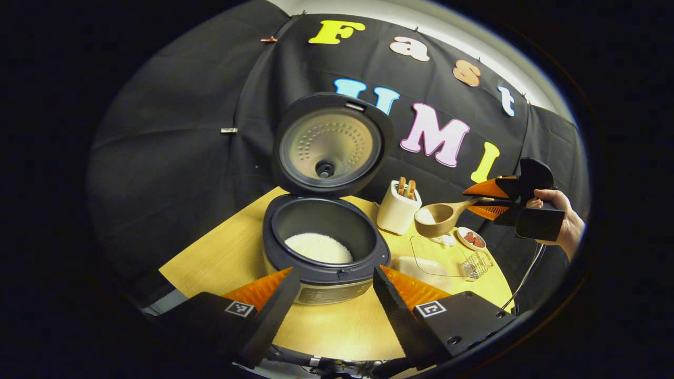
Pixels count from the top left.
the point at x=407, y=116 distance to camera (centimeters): 71
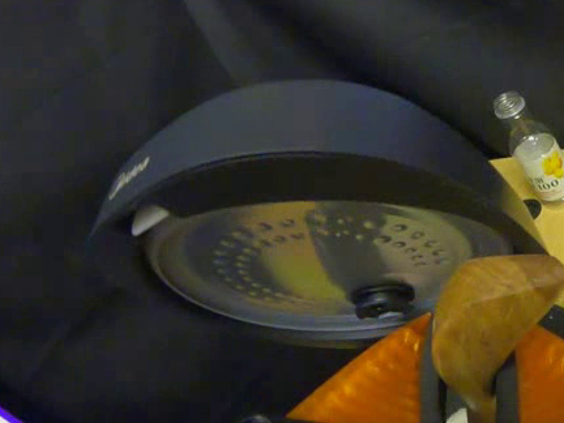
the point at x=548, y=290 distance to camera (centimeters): 8
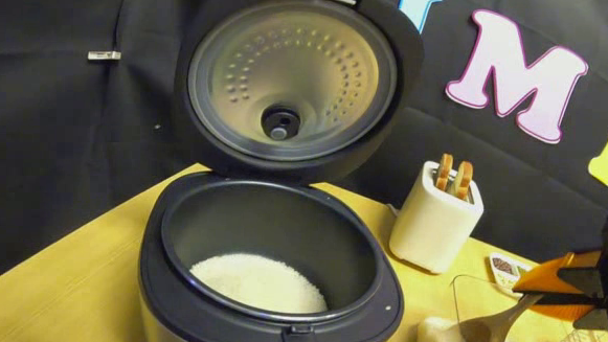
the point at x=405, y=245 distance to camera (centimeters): 57
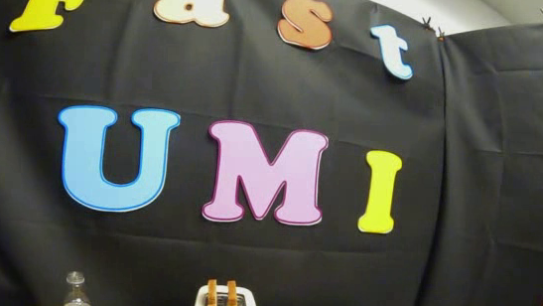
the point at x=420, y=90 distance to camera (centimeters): 109
